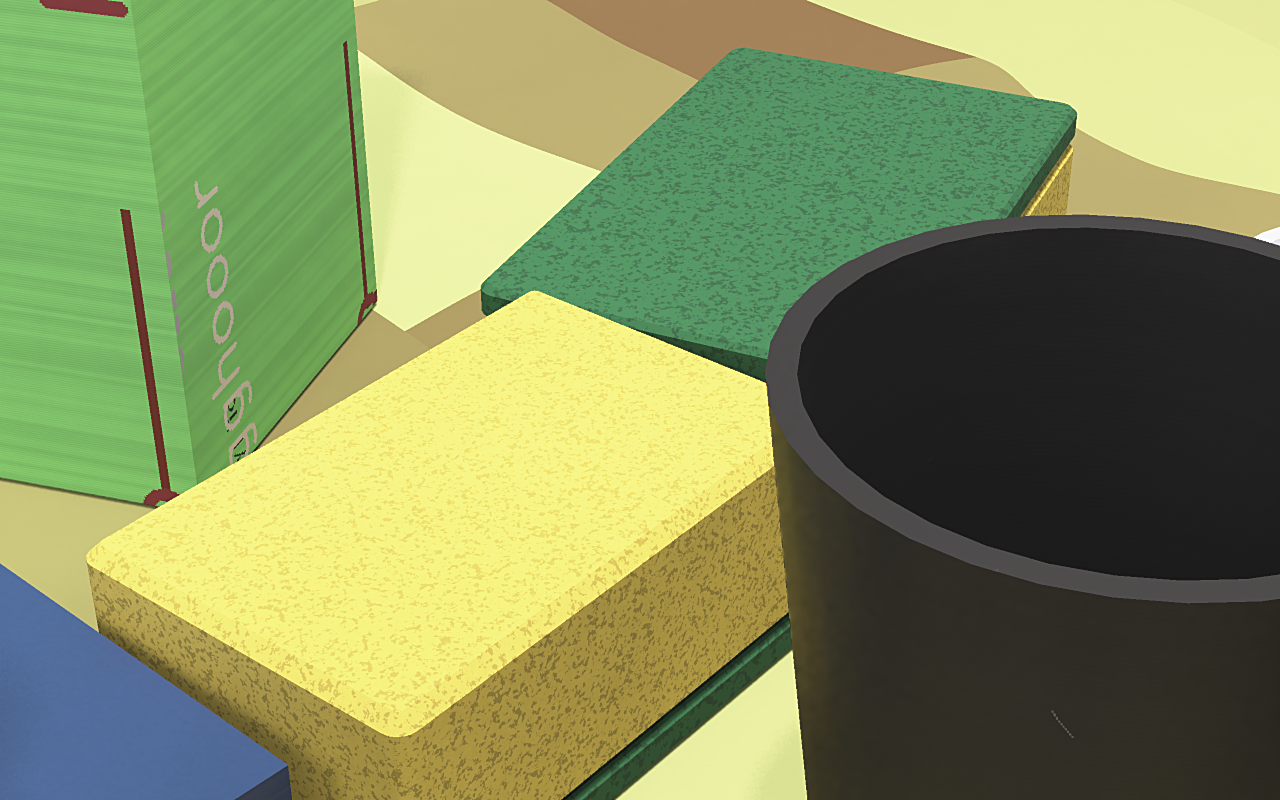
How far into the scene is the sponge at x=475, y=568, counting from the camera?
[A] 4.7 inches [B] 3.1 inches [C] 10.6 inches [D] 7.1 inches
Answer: [C]
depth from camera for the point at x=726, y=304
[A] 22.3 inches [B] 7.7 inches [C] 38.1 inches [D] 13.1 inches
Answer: [D]
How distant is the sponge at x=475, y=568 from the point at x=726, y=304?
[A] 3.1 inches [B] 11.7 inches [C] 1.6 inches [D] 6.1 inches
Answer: [A]
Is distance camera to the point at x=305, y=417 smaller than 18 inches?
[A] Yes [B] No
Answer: [A]
